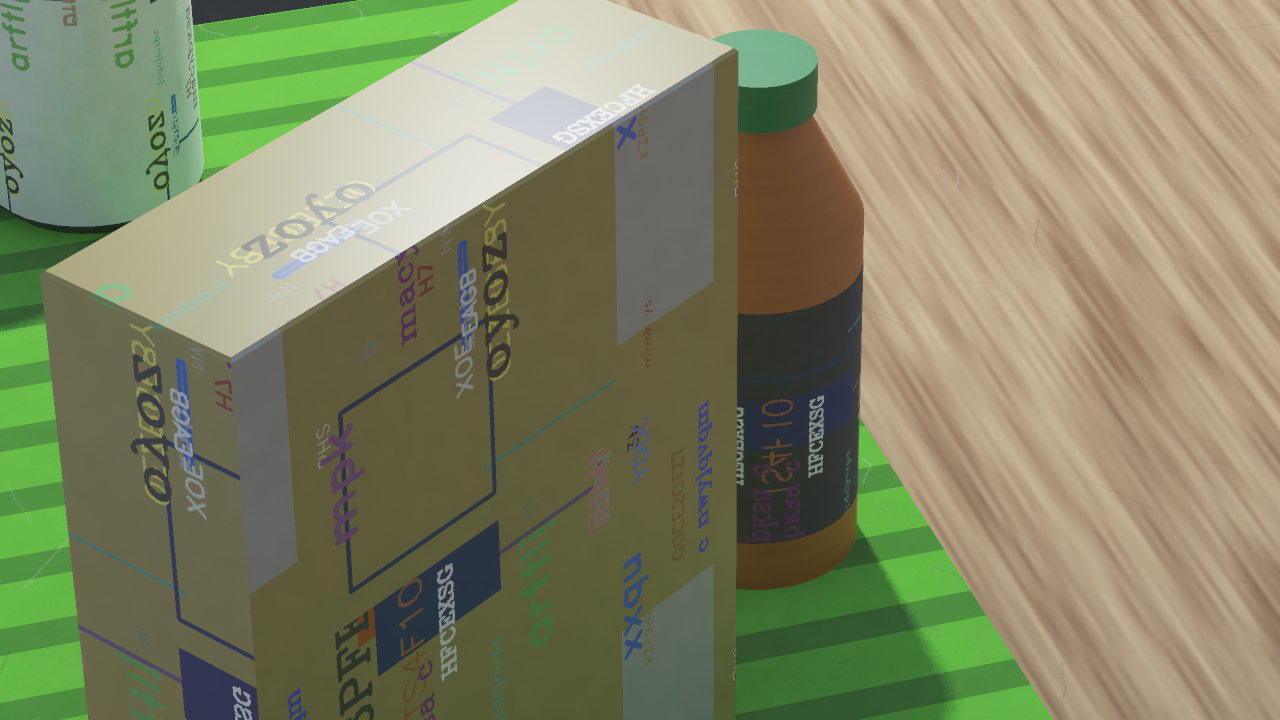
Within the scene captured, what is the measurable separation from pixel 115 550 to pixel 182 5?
376 millimetres

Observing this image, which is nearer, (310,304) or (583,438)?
(310,304)

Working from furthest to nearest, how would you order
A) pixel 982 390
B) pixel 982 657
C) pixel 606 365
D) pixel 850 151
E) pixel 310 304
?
pixel 850 151
pixel 982 390
pixel 982 657
pixel 606 365
pixel 310 304

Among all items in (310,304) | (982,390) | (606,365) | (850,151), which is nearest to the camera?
(310,304)

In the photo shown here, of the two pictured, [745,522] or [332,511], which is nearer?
[332,511]

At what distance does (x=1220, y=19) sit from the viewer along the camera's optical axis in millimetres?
1309

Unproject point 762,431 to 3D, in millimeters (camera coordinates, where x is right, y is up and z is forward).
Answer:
(31, -18, 1018)

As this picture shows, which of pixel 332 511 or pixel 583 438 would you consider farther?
pixel 583 438

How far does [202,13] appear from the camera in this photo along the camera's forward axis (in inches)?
114.42

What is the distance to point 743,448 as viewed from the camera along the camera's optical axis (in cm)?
102.1

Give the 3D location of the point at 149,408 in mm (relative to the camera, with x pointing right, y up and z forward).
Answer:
(-99, -10, 804)

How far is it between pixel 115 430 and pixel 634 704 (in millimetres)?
181

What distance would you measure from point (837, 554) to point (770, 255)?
0.101 metres

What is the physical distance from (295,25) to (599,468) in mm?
445

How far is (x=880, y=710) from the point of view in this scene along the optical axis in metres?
1.002

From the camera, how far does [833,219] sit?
0.998m

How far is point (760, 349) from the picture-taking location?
3.295 feet

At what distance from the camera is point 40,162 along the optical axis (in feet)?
3.884

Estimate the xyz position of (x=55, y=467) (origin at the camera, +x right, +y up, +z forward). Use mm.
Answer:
(-161, -30, 1096)

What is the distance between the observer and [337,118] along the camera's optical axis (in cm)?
85.9

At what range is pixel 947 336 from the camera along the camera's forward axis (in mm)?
1150

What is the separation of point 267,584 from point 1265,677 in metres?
0.311

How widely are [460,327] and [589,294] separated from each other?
0.144ft
